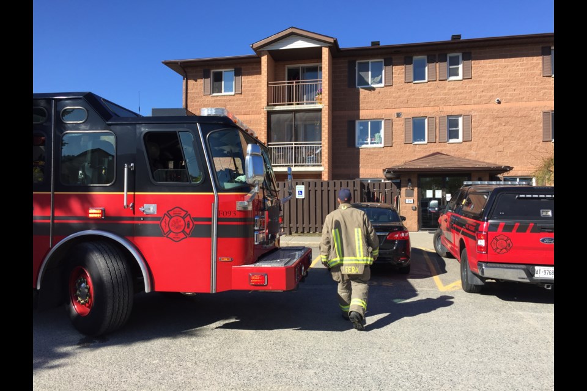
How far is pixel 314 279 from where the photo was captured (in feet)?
25.3

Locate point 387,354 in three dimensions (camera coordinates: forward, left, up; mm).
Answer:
(4027, -969, -1634)

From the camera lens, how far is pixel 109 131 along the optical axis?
181 inches

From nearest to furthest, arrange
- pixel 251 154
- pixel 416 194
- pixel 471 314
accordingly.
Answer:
pixel 251 154 → pixel 471 314 → pixel 416 194

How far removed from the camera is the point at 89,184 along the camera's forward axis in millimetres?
4590

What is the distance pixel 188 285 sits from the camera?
4445mm

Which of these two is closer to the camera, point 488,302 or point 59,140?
point 59,140

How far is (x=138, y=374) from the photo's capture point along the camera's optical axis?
3561 mm

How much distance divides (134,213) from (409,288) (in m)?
4.88

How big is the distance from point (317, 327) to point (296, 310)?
2.48 feet

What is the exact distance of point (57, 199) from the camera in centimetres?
459

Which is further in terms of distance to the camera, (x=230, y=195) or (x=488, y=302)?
(x=488, y=302)

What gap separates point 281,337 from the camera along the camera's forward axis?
4.52 m

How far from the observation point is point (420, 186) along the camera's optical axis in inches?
681

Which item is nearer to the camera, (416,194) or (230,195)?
(230,195)

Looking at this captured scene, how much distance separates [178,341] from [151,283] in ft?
2.36

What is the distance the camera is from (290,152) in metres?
20.1

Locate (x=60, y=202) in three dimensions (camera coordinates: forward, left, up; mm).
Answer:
(4582, 2715, -82)

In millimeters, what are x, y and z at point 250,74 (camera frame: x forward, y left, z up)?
(20984, 2304, 6487)

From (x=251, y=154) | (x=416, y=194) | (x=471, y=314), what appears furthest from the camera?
(x=416, y=194)

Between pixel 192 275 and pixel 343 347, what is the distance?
1842mm

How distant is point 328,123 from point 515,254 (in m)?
14.1

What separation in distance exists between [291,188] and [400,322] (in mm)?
2701
